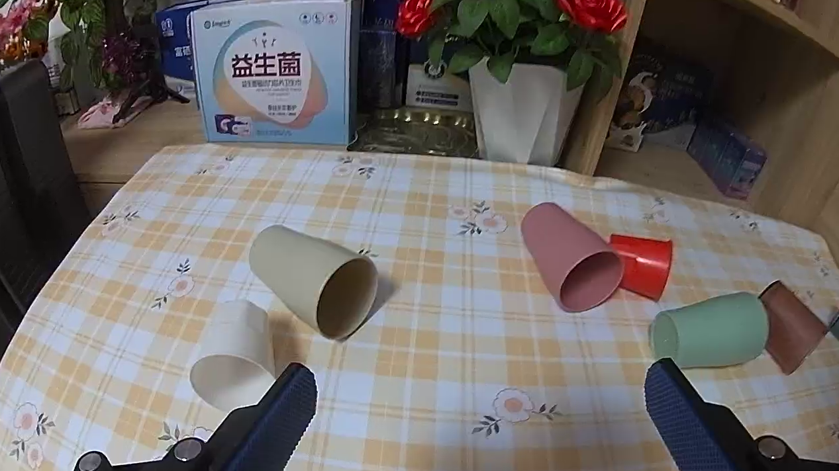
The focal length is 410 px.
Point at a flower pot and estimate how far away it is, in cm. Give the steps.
Location: (522, 118)
Edge pixels: (473, 107), (571, 119)
Span in the image = sqrt((571 - 473)^2 + (119 - 107)^2) = 99 px
Actual span: about 13.6 cm
Depth = focal length * actual span / span in the image = 410 * 13.6 / 99 = 56.3 cm
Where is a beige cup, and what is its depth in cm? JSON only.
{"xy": [324, 282], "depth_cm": 27.0}
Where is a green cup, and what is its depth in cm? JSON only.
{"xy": [721, 331], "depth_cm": 31.0}
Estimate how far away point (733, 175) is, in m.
0.681
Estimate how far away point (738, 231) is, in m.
0.562
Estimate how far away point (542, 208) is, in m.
0.418
